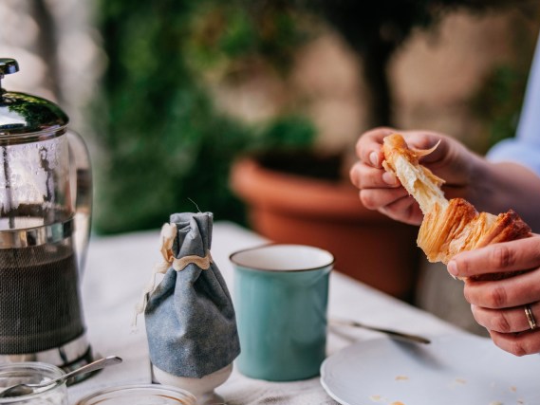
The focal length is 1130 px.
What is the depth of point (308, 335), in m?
0.907
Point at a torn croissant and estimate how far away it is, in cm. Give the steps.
Position in the image: (445, 213)
Endpoints: (382, 151), (489, 244)
Apparent size = √((489 − 382)² + (244 − 151)²) = 142 px
True size ≈ 10.6 cm
Depth = focal length × true size / apparent size = 1130 × 10.6 / 142 = 84.4 cm
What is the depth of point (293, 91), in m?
2.378
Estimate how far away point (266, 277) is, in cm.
88.5
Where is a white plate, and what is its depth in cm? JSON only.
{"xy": [443, 379], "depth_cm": 90.4}
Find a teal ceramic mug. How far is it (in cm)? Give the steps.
Position in the image: (281, 310)
Endpoints: (280, 380), (283, 244)
Apparent size = √((283 − 280)² + (380 − 244)²) = 136 px
True size ≈ 10.9 cm
Depth = focal length × true size / apparent size = 1130 × 10.9 / 136 = 90.6 cm
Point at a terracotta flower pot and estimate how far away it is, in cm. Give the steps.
Position in the image: (329, 224)
Endpoints: (231, 173), (417, 271)
Apparent size = √((417 − 231)² + (271 − 173)²) = 210 px
True size ≈ 33.0 cm
Depth = focal length × true size / apparent size = 1130 × 33.0 / 210 = 177.6 cm
